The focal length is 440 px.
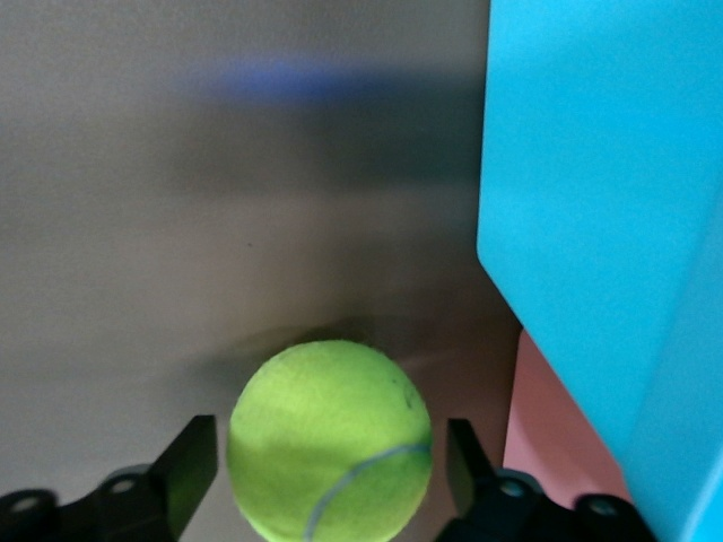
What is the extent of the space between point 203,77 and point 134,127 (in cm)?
2.3

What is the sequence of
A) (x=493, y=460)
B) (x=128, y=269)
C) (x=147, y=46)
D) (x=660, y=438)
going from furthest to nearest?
(x=493, y=460)
(x=128, y=269)
(x=147, y=46)
(x=660, y=438)

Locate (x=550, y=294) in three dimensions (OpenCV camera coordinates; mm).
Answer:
(47, 5, 111)

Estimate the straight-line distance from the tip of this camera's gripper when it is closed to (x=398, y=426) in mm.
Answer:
45

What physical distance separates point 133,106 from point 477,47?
0.096 meters

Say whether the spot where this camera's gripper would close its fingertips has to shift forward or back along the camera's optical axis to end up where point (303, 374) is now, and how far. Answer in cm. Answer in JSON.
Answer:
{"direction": "back", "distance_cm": 3.3}

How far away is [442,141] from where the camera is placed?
13.6cm

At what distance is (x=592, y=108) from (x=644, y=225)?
2.6cm

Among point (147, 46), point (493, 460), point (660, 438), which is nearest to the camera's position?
point (660, 438)

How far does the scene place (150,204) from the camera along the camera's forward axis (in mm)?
126

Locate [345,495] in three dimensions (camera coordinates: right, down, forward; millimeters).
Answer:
(-5, 60, 118)

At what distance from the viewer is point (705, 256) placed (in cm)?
6.5

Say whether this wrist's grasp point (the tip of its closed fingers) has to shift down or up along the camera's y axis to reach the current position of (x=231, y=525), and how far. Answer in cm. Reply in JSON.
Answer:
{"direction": "down", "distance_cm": 5.7}

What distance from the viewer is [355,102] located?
0.125 metres

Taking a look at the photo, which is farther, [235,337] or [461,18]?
[235,337]

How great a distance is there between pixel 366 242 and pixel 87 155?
84 millimetres

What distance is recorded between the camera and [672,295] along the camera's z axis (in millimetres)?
72

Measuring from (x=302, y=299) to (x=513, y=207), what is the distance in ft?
0.246

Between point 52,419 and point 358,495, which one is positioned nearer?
point 358,495

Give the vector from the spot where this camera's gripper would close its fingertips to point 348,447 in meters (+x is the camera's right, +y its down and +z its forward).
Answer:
(0.006, -0.012, -0.044)

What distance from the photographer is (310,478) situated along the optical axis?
11.9 centimetres

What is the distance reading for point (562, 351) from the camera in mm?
109

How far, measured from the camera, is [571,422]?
0.162 metres

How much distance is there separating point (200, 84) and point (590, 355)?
11.7cm

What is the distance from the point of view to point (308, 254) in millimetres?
144

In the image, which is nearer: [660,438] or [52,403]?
[660,438]

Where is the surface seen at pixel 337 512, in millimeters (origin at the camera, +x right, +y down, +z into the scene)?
(-7, 65, 118)
